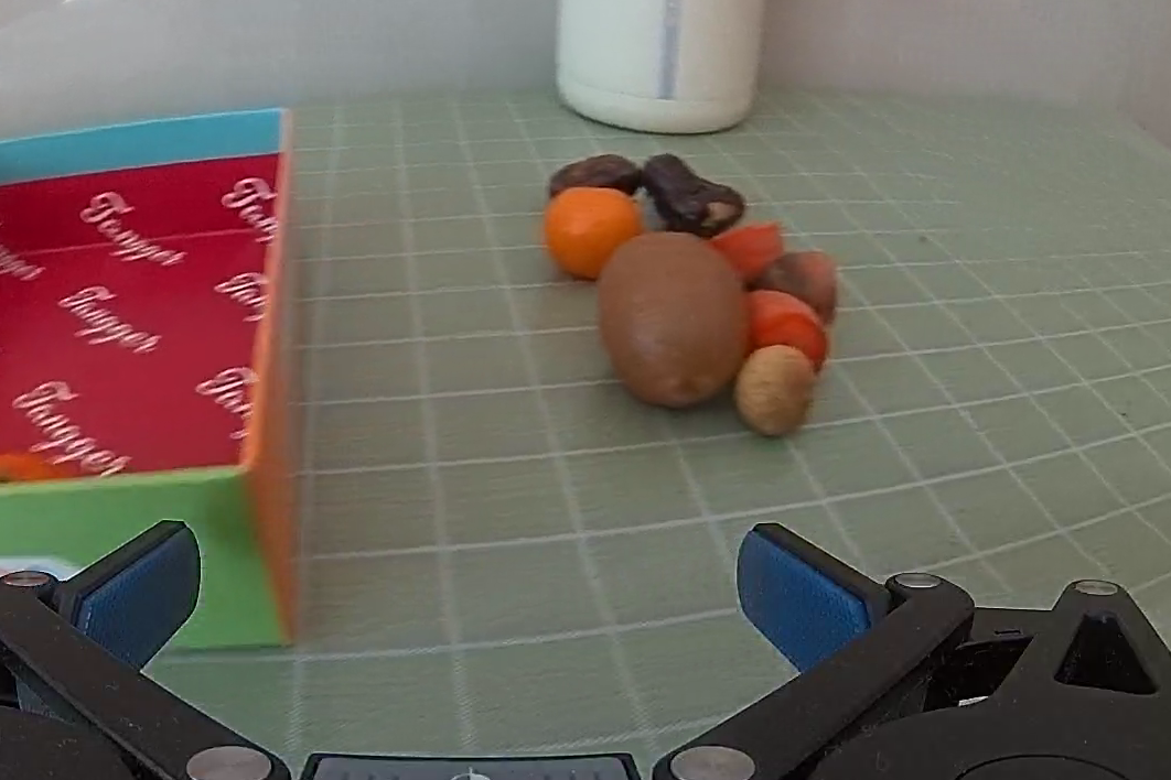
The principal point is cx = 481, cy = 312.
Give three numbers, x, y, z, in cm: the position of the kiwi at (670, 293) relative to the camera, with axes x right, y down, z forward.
6.0, -1.1, 24.4

